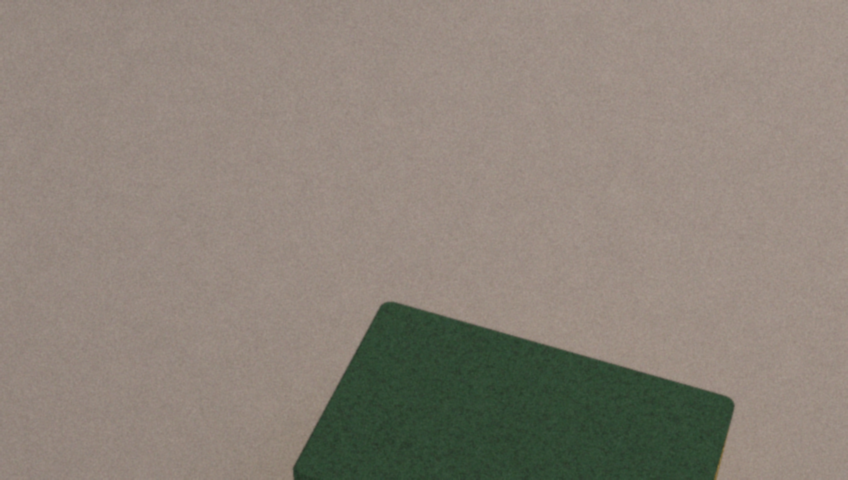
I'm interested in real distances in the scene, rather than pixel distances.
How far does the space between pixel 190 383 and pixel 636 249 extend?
0.141 meters

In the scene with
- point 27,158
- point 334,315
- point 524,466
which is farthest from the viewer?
point 27,158

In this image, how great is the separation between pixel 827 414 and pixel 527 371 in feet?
0.313

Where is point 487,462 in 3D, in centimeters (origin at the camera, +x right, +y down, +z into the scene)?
(1.5, 5.2, 35.2)

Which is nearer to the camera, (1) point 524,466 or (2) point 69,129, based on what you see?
(1) point 524,466

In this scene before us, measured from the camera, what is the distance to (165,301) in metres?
0.439

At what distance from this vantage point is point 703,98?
1.670ft

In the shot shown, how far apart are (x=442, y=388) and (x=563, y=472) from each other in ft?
0.124

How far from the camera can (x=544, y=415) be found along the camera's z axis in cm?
36.2

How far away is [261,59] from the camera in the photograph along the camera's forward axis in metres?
0.521

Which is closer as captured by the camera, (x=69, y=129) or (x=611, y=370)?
(x=611, y=370)

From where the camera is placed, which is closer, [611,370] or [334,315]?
[611,370]

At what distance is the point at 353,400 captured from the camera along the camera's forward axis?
36.5cm

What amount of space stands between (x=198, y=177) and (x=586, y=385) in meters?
0.166

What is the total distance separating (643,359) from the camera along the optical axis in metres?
0.425

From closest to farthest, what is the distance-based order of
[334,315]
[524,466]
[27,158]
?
[524,466] < [334,315] < [27,158]

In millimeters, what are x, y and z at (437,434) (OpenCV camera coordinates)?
(3, 47, 358)

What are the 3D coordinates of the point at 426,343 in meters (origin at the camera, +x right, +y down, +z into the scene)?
(0.001, 0.026, 0.378)

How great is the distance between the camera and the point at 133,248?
0.454m

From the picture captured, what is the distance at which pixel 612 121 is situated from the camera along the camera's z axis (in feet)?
1.640

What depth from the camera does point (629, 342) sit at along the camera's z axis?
1.410ft
